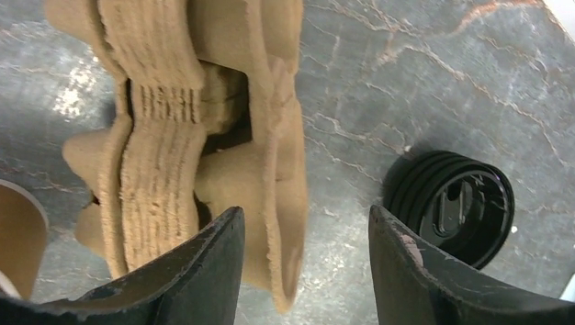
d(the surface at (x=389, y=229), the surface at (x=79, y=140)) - 15.6 centimetres
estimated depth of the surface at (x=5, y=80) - 22.3 centimetres
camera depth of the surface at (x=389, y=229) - 11.4 centimetres
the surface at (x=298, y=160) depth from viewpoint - 22.1 centimetres
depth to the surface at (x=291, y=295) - 19.7 centimetres
